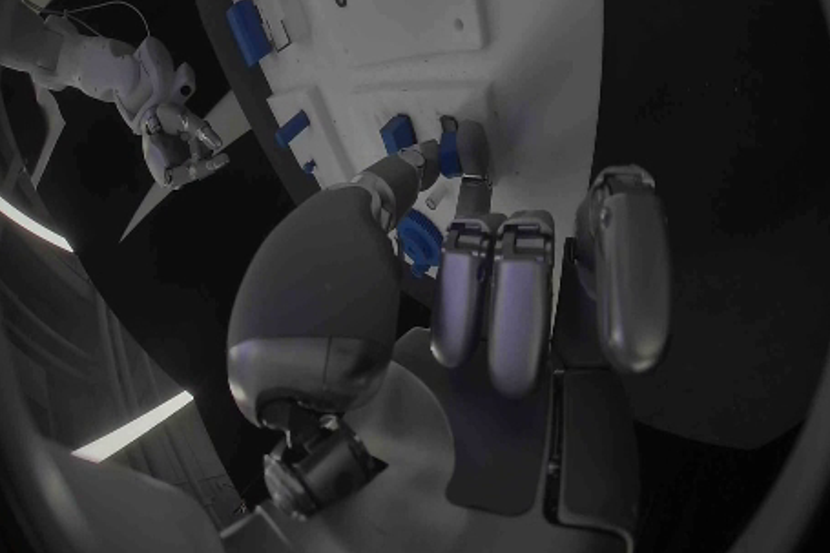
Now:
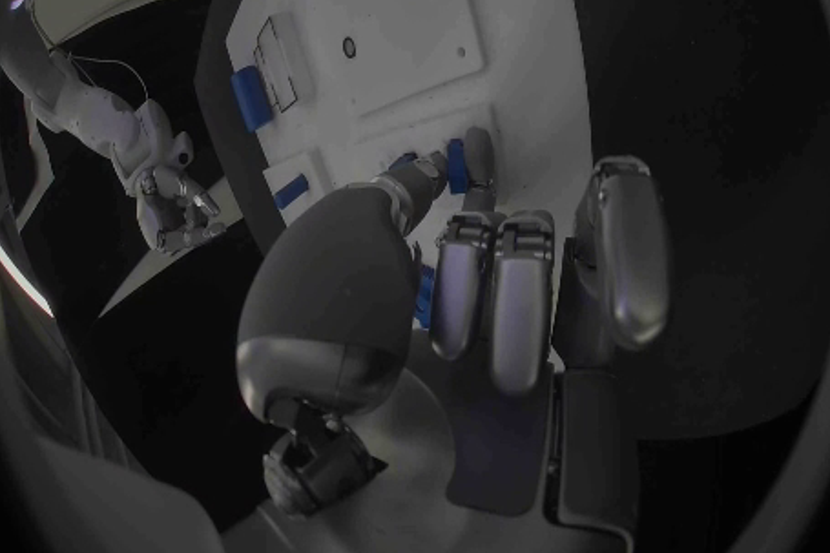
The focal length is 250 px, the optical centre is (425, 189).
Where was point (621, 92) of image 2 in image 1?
[639, 110]
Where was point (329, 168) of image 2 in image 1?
[328, 108]
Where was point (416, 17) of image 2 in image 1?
out of view
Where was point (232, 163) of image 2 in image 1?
[237, 82]
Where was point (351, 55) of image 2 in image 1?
[341, 4]
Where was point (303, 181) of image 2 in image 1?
[304, 117]
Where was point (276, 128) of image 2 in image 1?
[276, 60]
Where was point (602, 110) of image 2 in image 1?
[614, 122]
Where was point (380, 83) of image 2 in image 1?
[372, 38]
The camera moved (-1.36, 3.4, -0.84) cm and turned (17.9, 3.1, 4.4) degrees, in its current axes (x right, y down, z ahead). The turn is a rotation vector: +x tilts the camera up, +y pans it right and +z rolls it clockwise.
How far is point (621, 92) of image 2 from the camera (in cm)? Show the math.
In image 1: (639, 110)
Lens distortion: too large to triangulate
Depth ~ 10.4 cm
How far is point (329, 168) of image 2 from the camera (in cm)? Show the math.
In image 1: (328, 108)
Lens distortion: too large to triangulate
Depth ~ 25.2 cm
